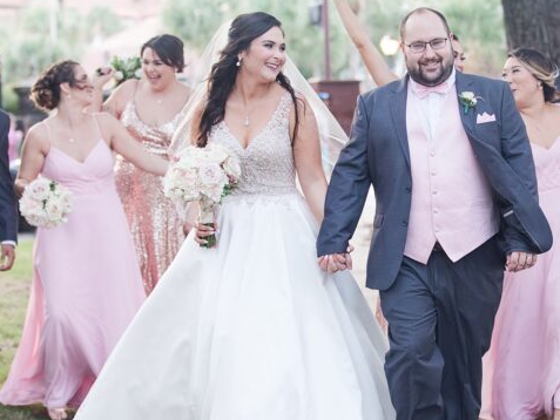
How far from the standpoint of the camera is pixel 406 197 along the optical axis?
241 inches

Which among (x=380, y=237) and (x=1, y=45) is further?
(x=1, y=45)

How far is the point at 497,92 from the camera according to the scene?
623 centimetres

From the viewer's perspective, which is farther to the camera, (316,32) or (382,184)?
(316,32)

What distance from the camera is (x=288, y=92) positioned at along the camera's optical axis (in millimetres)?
6863

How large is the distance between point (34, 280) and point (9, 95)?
4081 cm

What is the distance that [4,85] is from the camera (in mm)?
57959

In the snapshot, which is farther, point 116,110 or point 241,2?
point 241,2

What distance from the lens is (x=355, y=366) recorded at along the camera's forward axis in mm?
6400

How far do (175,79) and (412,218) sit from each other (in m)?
4.01

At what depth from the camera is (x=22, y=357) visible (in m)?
8.88

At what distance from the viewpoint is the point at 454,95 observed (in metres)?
6.26

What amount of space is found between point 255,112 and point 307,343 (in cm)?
120

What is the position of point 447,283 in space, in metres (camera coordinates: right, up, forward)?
(0.71, -0.31, 6.20)

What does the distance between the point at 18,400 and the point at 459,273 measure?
139 inches

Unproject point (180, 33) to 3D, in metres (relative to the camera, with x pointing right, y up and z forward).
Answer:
(-4.36, 7.74, 65.00)

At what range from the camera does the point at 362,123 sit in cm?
625

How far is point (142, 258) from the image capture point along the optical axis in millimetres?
9992

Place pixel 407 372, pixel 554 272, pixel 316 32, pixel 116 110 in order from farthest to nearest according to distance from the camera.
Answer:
pixel 316 32 > pixel 116 110 > pixel 554 272 > pixel 407 372

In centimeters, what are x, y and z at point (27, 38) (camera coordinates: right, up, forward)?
(-1279, 875, 7601)

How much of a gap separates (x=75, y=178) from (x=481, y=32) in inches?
2218

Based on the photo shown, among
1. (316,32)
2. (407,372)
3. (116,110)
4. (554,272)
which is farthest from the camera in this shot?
(316,32)

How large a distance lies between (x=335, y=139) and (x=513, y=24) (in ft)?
17.2
